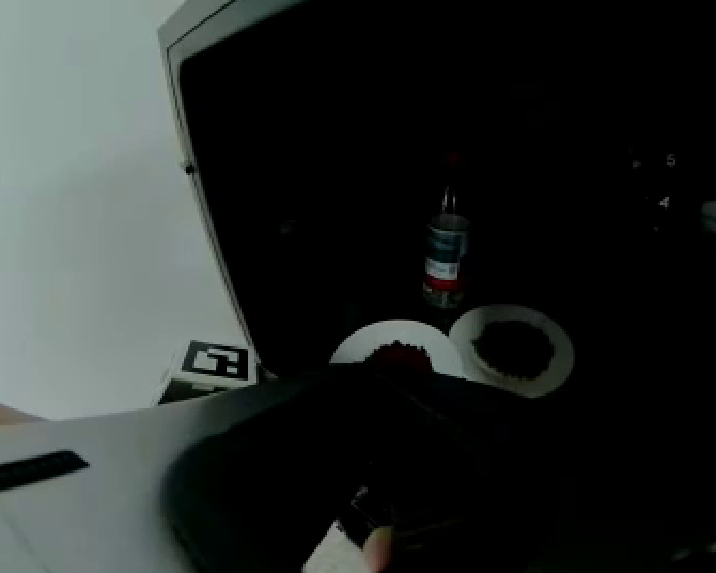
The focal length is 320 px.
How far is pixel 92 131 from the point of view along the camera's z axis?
351mm

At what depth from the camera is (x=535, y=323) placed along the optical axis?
0.39m

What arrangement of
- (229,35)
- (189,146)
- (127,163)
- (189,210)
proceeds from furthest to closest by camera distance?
(189,210), (127,163), (189,146), (229,35)

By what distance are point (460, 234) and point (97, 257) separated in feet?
1.76

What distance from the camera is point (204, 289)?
1.880 feet

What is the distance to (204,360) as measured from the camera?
257mm

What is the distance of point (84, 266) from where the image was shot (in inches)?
16.60

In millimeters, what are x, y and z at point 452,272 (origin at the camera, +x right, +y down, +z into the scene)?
(124, -16, 419)

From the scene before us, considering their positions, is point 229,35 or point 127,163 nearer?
point 229,35

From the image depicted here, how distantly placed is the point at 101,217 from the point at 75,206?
42 mm

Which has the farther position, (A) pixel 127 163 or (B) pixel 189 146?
(A) pixel 127 163

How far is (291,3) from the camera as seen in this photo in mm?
81

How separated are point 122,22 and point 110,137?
6.73 inches

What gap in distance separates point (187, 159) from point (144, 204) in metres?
0.30

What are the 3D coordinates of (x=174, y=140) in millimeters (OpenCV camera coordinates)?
(-294, -216, 435)

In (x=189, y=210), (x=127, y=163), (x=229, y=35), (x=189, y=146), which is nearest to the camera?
(x=229, y=35)

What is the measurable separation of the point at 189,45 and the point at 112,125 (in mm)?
349

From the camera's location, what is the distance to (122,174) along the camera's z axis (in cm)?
40.7

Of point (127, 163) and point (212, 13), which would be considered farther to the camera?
point (127, 163)

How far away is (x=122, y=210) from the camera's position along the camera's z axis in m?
0.43

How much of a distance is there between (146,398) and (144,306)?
19.0 centimetres

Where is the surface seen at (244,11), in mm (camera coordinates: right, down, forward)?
(-49, -109, 98)

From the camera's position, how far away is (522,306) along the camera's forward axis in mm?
416
